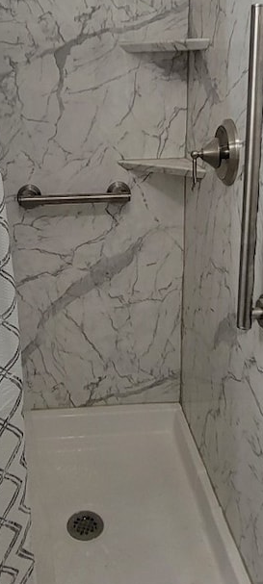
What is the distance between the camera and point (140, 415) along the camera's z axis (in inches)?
91.3

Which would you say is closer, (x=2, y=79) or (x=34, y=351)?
(x=2, y=79)

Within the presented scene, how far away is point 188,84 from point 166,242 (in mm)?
551

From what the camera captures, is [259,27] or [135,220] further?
[135,220]

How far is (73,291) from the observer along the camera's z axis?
7.08 feet

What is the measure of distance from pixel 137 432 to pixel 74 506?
1.25 ft

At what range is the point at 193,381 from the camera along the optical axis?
7.02 ft

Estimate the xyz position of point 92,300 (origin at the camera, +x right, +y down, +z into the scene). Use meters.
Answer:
(-0.14, 0.02, 2.18)

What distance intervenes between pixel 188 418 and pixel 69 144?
1.04m

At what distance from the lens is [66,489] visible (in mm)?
2069

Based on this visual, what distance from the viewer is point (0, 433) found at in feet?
3.91

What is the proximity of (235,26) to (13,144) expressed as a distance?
33.3 inches

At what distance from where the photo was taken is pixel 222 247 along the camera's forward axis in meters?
1.68

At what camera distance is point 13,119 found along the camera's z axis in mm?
1921

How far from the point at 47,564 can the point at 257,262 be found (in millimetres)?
1034

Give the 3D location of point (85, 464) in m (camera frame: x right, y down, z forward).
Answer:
(-0.16, 0.56, 2.18)

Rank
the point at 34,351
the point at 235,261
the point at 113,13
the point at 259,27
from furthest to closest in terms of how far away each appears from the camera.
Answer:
the point at 34,351, the point at 113,13, the point at 235,261, the point at 259,27

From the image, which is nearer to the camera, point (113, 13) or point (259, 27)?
point (259, 27)

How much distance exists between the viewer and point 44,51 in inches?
72.8

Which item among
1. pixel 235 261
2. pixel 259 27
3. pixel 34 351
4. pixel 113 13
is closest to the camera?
pixel 259 27

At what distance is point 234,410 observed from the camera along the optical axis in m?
1.66

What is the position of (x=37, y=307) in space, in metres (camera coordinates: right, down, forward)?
(-0.33, 0.04, 2.17)

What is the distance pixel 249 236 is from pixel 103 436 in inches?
50.0
